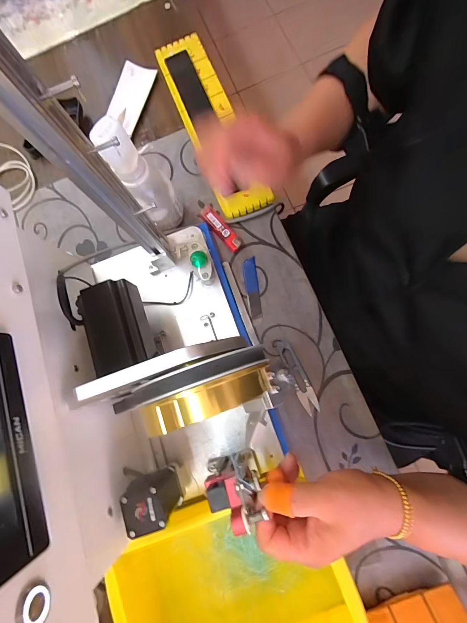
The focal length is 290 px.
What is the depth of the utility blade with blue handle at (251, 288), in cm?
42.1
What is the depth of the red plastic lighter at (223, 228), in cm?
43.1
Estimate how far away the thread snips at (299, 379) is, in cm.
39.4
